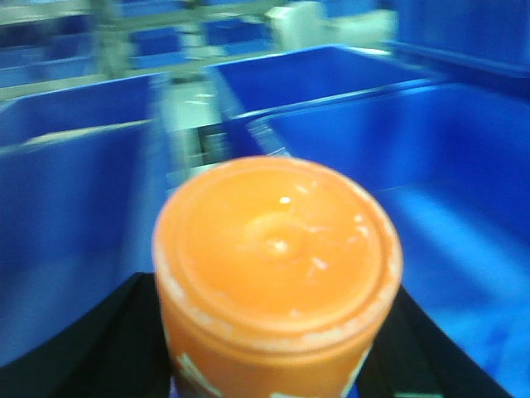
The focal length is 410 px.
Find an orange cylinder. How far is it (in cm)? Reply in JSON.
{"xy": [277, 249], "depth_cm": 8.6}
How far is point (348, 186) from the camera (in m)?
0.10
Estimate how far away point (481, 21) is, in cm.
70.2
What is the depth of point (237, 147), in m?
0.62
